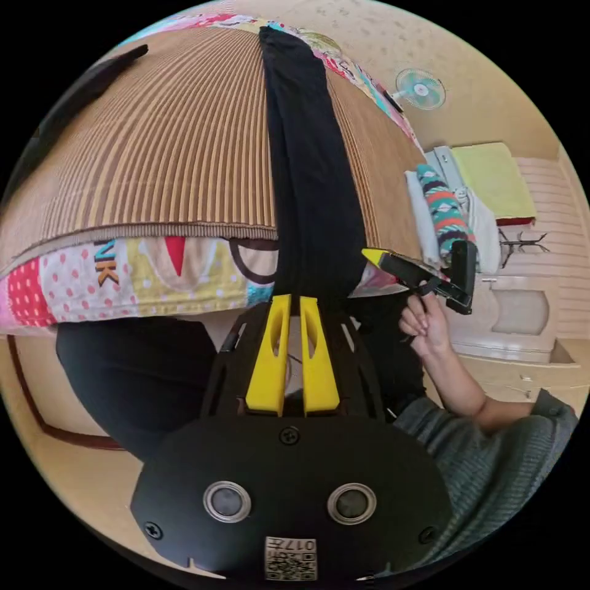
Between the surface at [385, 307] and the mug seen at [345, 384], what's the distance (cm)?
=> Not visible.
